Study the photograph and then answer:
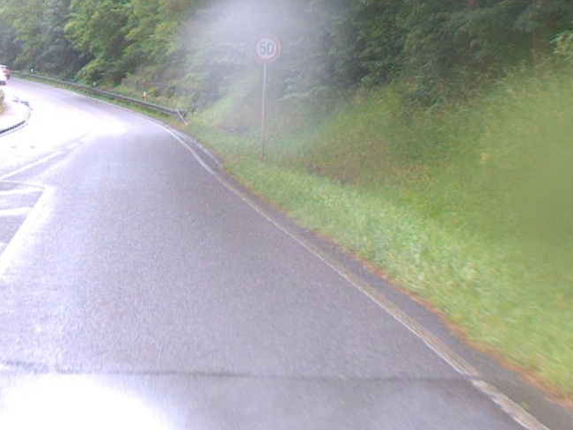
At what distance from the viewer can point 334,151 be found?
35469 mm

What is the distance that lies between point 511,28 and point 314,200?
1135cm

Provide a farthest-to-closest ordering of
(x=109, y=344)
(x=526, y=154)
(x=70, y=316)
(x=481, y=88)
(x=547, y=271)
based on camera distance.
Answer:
(x=481, y=88) > (x=526, y=154) > (x=547, y=271) > (x=70, y=316) > (x=109, y=344)

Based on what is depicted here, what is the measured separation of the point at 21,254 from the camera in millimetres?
13339

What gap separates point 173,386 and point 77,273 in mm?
4533

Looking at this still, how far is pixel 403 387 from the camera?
7.89 metres

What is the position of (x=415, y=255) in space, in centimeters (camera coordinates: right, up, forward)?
(110, -32, 1239)

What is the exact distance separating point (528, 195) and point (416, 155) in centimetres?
891

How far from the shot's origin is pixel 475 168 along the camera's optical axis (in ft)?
76.8

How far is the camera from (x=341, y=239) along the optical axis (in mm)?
14955

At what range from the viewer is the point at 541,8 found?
27.3 meters

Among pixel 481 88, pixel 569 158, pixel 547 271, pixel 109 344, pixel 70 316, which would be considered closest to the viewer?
pixel 109 344

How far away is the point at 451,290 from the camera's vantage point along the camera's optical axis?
1082 cm

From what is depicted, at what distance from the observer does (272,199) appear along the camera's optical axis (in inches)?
816

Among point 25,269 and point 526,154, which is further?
point 526,154

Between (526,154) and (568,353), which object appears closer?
(568,353)

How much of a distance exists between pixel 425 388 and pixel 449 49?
82.1ft

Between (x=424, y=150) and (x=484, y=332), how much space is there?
62.9ft

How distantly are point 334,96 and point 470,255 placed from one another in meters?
34.7

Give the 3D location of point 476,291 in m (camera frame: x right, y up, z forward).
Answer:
(1.35, -0.51, 10.42)

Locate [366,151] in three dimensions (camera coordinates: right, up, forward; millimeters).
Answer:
(1881, 1443, 33761)

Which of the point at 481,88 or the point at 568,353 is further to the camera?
the point at 481,88

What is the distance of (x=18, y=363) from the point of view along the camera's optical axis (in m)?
8.04
